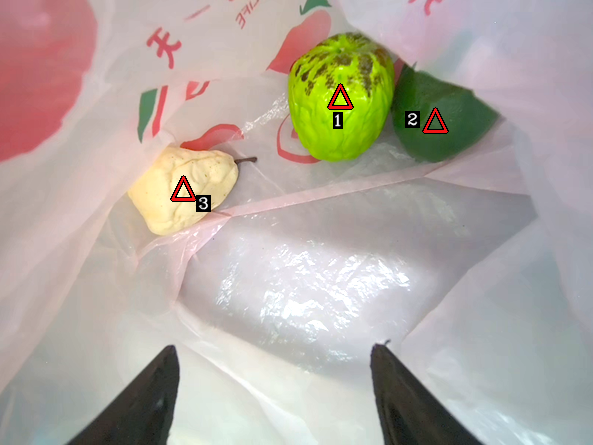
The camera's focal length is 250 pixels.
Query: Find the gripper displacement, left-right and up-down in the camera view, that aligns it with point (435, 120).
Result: right: 9.6cm, then up: 6.9cm
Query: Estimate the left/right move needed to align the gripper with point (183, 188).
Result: left: 7.0cm
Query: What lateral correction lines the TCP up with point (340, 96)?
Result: right: 3.9cm
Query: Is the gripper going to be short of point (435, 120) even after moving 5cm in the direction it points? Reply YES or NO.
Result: YES
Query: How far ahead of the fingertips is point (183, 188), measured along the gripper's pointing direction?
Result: 12.4cm
